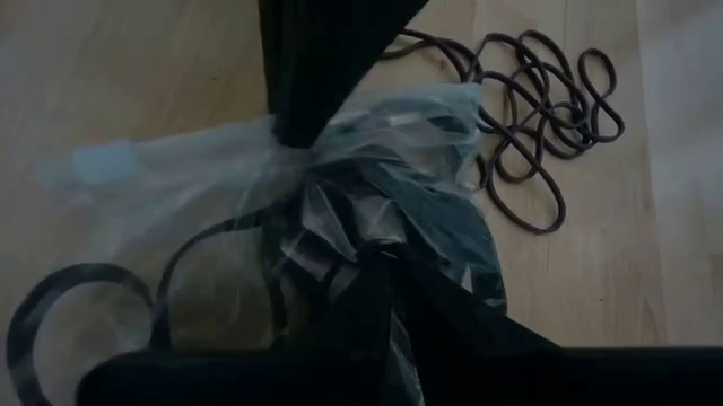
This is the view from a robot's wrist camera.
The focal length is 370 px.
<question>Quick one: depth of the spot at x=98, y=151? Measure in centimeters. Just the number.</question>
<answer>11.7</answer>
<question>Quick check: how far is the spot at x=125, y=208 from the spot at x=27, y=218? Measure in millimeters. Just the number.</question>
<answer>25</answer>
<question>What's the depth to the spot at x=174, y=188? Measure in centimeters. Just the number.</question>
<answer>12.1</answer>
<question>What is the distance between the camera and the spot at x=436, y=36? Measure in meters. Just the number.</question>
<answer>0.182</answer>
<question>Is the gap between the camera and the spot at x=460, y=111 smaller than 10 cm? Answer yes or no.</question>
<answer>no</answer>
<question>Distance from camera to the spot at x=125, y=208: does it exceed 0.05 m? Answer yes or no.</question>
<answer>yes</answer>
